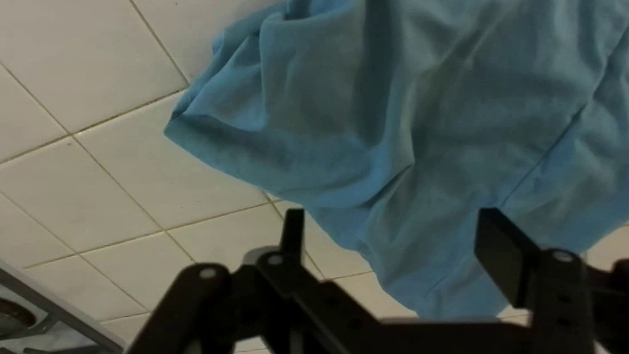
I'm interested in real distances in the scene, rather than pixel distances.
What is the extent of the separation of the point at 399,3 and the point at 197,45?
13.5cm

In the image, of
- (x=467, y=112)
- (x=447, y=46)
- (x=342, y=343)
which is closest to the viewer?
(x=342, y=343)

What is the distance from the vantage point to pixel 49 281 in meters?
0.458

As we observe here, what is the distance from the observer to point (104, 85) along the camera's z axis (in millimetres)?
275

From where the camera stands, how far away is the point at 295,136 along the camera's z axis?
0.223 m

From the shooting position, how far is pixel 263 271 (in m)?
0.116

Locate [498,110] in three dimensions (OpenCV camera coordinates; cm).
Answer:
(9.4, -3.4, 20.6)

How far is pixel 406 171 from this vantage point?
220 millimetres

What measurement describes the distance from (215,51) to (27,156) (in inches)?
8.48

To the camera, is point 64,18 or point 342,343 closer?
point 342,343

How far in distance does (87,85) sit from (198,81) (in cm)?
11.0

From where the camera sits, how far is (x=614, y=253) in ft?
1.114

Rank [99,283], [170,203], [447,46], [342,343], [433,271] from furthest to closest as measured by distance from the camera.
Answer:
[99,283] → [170,203] → [433,271] → [447,46] → [342,343]

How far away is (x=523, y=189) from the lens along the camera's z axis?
0.211 meters

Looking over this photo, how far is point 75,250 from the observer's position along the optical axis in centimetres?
41.1

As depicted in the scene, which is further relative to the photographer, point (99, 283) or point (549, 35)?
point (99, 283)

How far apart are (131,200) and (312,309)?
30.4cm

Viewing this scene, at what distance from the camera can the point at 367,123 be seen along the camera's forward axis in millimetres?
211

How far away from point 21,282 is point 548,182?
21.01 inches

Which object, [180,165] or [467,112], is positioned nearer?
[467,112]

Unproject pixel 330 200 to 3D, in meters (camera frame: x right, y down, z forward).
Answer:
(0.010, 0.014, 0.240)

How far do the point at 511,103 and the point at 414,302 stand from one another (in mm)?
129

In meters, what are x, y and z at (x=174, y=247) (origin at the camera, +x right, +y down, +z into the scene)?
(-0.133, 0.067, 0.390)
